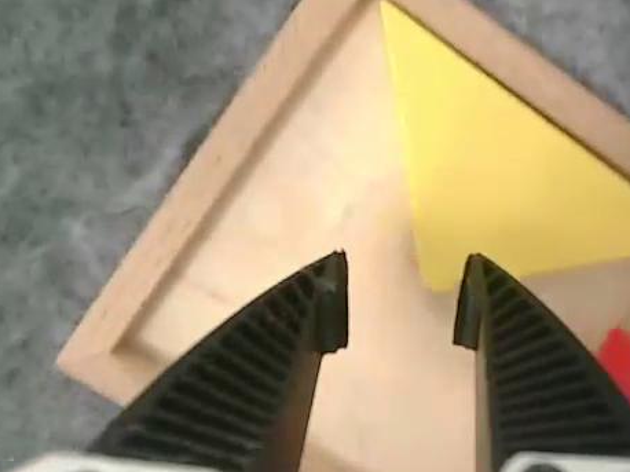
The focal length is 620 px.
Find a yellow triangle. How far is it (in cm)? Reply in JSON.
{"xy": [505, 187], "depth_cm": 14.7}
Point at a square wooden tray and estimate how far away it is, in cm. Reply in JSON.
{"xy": [295, 178], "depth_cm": 15.2}
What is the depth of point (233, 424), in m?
0.082
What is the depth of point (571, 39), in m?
0.153
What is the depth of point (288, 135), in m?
0.151
